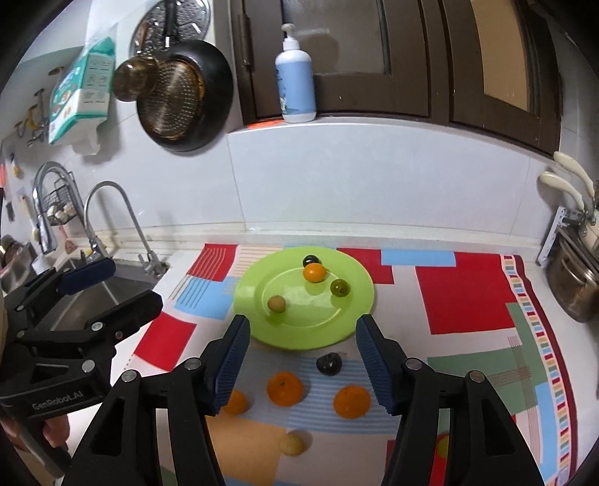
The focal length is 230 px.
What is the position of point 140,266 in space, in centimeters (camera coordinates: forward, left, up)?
(50.2, 43.2, -2.5)

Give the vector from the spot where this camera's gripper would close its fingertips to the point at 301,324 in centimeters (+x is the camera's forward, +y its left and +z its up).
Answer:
(18.9, 0.3, -5.9)

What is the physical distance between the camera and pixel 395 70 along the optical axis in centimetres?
28.5

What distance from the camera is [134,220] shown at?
1.273ft

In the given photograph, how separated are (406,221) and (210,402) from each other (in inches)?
16.60

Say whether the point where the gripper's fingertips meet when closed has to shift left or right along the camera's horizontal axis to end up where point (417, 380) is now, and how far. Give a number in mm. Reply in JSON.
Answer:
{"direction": "right", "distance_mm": 39}

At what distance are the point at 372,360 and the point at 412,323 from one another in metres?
0.25

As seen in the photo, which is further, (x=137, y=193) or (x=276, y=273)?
(x=137, y=193)

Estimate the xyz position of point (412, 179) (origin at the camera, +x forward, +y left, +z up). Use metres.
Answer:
(0.347, -0.186, 0.133)

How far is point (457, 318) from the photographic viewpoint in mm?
291

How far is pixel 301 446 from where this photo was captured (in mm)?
171

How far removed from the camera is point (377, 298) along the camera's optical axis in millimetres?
348

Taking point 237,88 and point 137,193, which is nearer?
point 237,88

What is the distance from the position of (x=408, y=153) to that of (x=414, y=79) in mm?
157

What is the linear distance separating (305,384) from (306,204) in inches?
11.90

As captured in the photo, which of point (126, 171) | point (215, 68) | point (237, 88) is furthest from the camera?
point (126, 171)

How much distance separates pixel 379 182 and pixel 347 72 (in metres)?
0.22

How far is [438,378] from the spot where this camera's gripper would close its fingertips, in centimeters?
8.0

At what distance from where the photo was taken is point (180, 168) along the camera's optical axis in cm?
40.4

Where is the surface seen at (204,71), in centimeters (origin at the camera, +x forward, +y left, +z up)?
(24.6, 15.3, 28.8)

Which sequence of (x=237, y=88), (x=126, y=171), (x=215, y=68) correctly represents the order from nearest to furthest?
(x=215, y=68) → (x=237, y=88) → (x=126, y=171)

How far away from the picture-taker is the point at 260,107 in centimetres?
37.2

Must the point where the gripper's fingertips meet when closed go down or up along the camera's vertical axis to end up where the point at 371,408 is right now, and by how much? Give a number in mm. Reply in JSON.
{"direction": "down", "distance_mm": 136}

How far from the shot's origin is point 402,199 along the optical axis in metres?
0.37

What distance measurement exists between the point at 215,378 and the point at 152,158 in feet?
1.68

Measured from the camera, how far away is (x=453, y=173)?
0.32m

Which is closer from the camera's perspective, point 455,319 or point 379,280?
point 455,319
